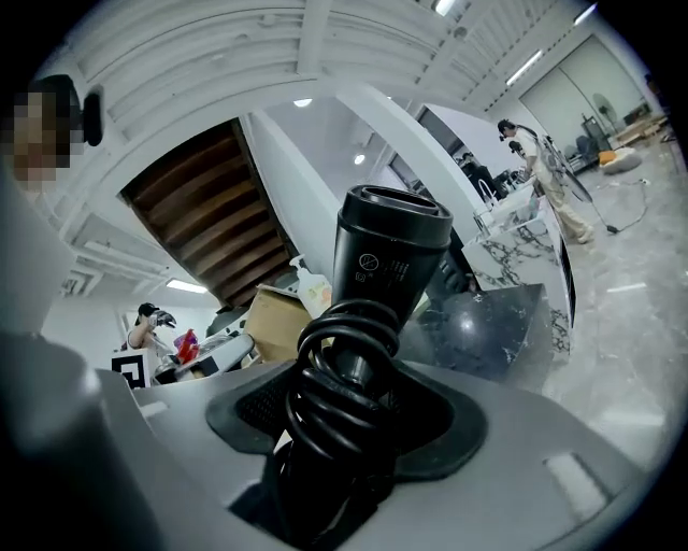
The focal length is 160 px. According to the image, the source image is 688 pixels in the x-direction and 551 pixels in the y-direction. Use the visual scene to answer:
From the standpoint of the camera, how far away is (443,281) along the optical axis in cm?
102.3

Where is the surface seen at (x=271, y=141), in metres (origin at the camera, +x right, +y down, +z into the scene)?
(-0.555, -1.043, 0.963)

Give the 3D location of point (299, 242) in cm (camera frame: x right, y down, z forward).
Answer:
(-60.7, -48.0, 213.5)

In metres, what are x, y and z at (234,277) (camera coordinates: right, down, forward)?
(-1.510, -0.012, 2.001)

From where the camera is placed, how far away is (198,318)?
2.769m

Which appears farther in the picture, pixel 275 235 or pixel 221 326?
pixel 275 235

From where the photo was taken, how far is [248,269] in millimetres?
2114

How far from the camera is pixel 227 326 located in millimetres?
1186

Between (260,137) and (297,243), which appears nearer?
(260,137)

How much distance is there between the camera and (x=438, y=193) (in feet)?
3.509

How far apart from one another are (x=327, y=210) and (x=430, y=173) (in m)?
0.870

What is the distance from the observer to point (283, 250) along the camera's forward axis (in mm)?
2310

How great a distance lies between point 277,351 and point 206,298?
13.035 feet

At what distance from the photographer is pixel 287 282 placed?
5.089ft

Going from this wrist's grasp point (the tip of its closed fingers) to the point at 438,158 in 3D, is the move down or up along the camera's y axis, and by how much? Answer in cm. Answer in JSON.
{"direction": "up", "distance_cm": 90.4}

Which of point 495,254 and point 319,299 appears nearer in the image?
point 319,299

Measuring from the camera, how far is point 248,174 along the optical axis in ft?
4.706

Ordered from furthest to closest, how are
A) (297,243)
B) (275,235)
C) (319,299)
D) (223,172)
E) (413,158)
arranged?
(297,243)
(275,235)
(223,172)
(413,158)
(319,299)

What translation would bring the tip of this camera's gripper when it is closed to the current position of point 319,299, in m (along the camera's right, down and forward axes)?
(-0.065, 0.012, 0.369)

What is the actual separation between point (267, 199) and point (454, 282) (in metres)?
2.029

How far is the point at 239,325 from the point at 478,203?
2.107 meters

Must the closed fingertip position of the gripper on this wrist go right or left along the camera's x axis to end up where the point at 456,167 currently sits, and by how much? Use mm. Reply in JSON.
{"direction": "right", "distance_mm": 857}

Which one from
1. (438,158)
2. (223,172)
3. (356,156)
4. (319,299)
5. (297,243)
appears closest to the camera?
(319,299)

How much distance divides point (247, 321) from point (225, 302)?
7.056 feet

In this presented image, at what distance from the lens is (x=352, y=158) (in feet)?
17.001

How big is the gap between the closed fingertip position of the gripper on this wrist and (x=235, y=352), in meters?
0.154

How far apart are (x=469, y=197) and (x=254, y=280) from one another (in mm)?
2581
